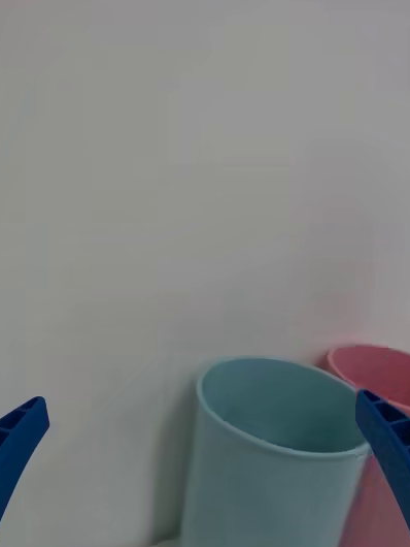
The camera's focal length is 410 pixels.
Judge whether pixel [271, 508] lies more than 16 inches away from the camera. No
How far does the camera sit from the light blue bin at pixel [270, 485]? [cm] About 30.2 centimetres
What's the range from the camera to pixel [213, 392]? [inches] About 16.0 inches
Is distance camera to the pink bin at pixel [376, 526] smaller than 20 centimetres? No
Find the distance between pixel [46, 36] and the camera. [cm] About 28.5 centimetres
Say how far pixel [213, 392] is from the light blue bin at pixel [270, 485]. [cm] About 11.9 centimetres
